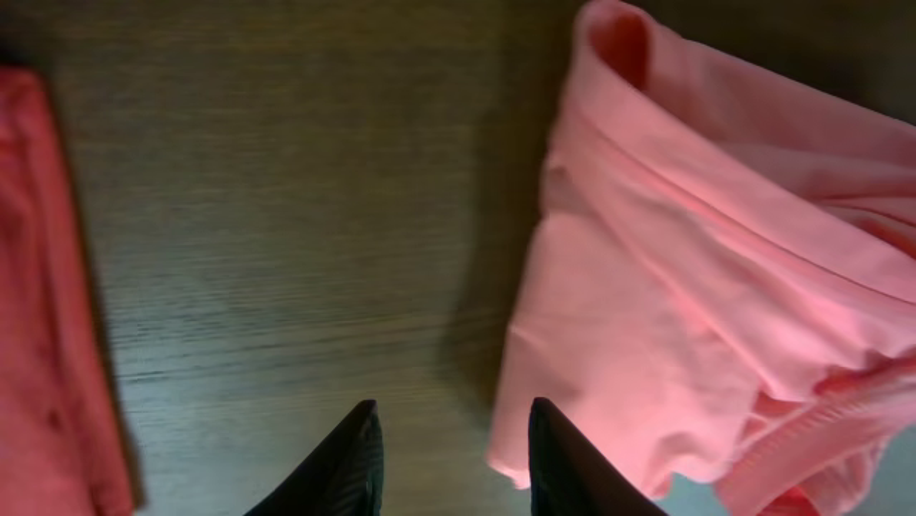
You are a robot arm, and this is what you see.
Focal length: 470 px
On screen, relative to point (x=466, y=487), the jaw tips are higher.
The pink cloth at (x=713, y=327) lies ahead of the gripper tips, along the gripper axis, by 7.4 centimetres.
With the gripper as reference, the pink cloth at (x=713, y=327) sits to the right.
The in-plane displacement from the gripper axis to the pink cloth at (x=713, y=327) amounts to 9.6 centimetres right and 2.7 centimetres down.
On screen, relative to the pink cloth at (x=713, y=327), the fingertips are lower.
